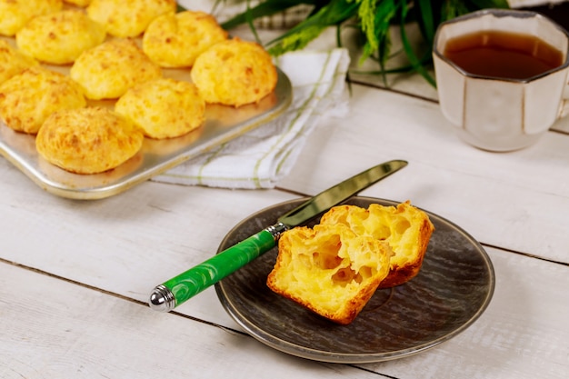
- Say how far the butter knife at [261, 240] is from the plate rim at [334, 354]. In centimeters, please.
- 10.2 cm.
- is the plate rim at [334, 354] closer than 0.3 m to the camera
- Nope.
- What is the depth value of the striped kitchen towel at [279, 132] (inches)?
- 39.3 in.
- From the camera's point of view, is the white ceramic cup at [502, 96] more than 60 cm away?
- Yep.
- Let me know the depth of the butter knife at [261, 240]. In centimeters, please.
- 78.5 cm.
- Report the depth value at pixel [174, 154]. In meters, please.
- 0.917 m.
